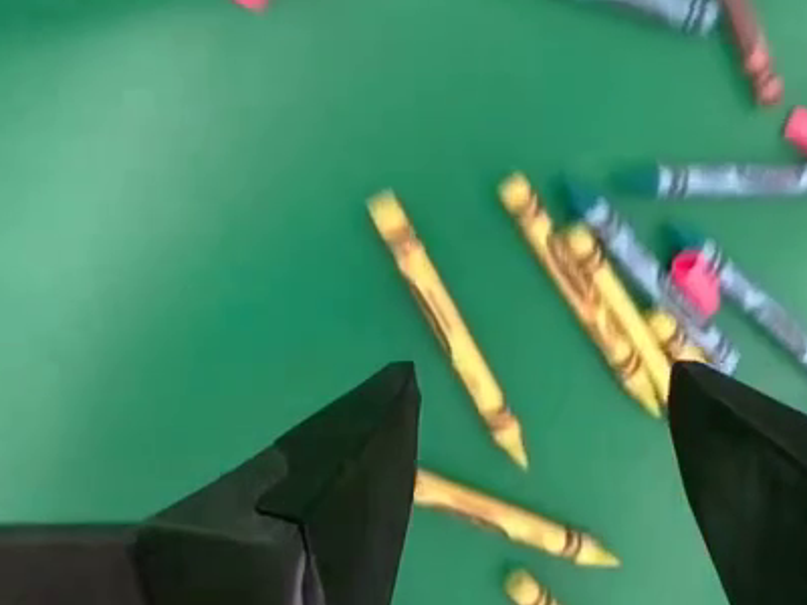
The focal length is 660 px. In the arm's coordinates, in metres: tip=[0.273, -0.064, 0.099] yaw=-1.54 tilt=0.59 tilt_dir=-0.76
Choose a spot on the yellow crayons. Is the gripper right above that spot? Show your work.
Yellow crayons: pixel (442, 323)
Going straight down, the gripper lands at: (392, 361)
Offset right in the image ~ 0.014 m
Offset up in the image ~ 0.011 m
Image right, in the arm's axes = (cos(yaw), sin(yaw)) = (cos(-1.54), sin(-1.54)) = (0.031, -1.000)
Image up, in the arm's axes = (-sin(yaw), cos(yaw)) = (1.000, 0.031)
Move = offset right * image right + offset up * image up = 0.014 * (0.031, -1.000) + 0.011 * (1.000, 0.031) = (0.011, -0.014) m
Target = tip + move = (0.273, -0.064) + (0.011, -0.014) = (0.284, -0.078) m
Distance to move = sqrt(0.011**2 + (-0.014)**2) = 0.018 m
Lined up (within 0.02 m)? 0.018 < 0.02, so yes
